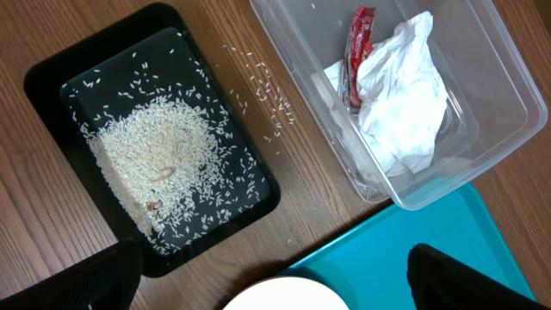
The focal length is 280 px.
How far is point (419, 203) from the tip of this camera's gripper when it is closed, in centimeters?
22.3

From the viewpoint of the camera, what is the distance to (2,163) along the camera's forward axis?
326mm

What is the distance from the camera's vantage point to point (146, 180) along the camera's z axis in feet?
1.124

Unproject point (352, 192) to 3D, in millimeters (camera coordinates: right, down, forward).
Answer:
(100, 48, 371)

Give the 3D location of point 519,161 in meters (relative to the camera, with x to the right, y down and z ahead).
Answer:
(0.347, 0.007, 0.395)

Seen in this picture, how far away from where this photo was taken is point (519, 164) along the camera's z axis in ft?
1.298

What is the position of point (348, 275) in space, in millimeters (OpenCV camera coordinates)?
(94, 157, 370)

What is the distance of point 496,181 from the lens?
392 millimetres

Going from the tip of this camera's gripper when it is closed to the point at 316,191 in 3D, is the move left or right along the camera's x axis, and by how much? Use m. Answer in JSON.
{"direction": "right", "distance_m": 0.052}

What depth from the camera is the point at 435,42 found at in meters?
0.363

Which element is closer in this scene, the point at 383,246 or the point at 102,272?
the point at 102,272

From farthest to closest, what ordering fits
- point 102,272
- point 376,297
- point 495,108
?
point 376,297, point 495,108, point 102,272

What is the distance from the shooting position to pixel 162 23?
0.340 meters

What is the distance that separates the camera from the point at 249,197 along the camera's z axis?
0.356 metres

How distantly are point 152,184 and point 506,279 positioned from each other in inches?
19.64

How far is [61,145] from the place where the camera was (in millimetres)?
319

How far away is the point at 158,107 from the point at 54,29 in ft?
0.486

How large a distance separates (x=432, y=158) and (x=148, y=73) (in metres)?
0.382

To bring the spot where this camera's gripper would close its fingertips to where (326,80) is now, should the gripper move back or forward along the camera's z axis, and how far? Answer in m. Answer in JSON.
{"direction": "forward", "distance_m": 0.209}

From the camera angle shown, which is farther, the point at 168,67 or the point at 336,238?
the point at 336,238

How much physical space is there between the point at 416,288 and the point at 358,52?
1.009 feet

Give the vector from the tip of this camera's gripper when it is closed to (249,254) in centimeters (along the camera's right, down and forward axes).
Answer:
(-3.5, 9.2, 26.3)

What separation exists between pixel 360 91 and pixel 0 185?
0.439 metres

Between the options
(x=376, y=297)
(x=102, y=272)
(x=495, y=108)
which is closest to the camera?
(x=102, y=272)

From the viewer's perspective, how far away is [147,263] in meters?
0.341

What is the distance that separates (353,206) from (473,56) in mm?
227

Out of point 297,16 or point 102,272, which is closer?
point 102,272
